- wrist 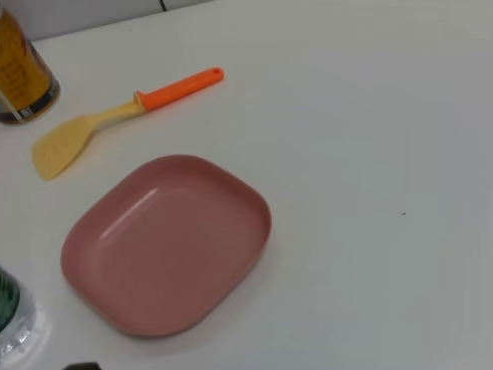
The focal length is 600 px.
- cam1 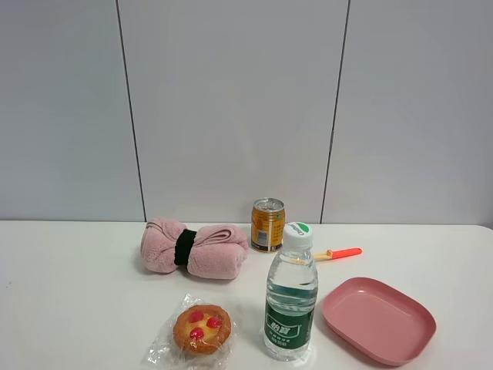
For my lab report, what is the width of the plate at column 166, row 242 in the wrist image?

147 millimetres

